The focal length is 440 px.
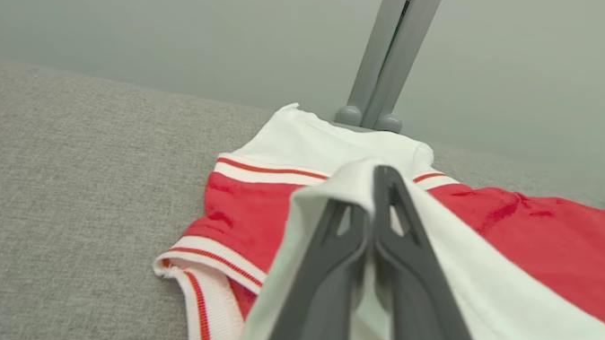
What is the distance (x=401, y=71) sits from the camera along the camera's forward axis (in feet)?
2.049

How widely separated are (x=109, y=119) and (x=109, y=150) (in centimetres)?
3.3

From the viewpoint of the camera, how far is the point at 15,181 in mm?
215

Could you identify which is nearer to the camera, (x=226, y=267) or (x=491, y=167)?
(x=226, y=267)

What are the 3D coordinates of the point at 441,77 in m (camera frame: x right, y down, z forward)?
(0.207, -0.139, 0.631)

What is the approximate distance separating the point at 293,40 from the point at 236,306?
46.8cm

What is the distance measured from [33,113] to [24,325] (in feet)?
0.470

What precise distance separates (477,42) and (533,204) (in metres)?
0.374

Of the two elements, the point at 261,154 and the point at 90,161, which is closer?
the point at 90,161

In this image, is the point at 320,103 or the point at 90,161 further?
the point at 320,103

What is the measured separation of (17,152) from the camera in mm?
233

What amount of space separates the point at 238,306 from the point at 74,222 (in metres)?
0.084

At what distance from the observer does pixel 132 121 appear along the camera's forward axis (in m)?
0.279

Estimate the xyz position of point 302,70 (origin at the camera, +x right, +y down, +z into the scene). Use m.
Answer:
(0.000, -0.141, 0.615)

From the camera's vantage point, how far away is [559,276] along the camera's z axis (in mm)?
246

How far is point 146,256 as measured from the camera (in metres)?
0.198

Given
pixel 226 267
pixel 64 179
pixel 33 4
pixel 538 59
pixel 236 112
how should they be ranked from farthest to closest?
1. pixel 538 59
2. pixel 33 4
3. pixel 236 112
4. pixel 64 179
5. pixel 226 267

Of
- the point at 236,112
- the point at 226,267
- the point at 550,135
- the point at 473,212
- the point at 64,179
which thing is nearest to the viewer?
the point at 226,267

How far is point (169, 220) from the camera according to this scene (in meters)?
0.218

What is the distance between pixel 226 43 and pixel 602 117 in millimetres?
622

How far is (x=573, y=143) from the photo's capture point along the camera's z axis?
713 mm

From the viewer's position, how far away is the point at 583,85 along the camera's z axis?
2.116 ft

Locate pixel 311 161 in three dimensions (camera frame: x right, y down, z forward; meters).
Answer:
(0.007, -0.005, 0.281)
